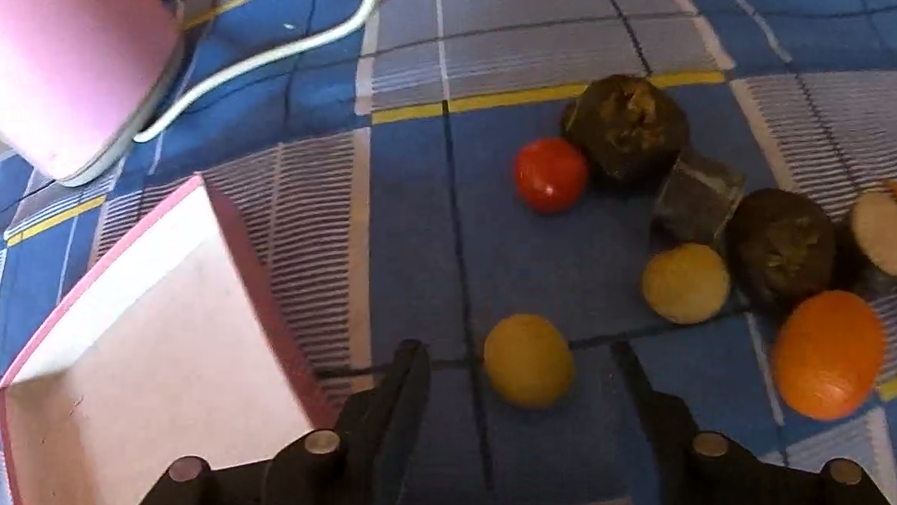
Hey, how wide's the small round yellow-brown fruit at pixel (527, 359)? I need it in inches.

1.0 inches

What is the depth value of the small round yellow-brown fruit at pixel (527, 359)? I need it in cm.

12.8 centimetres

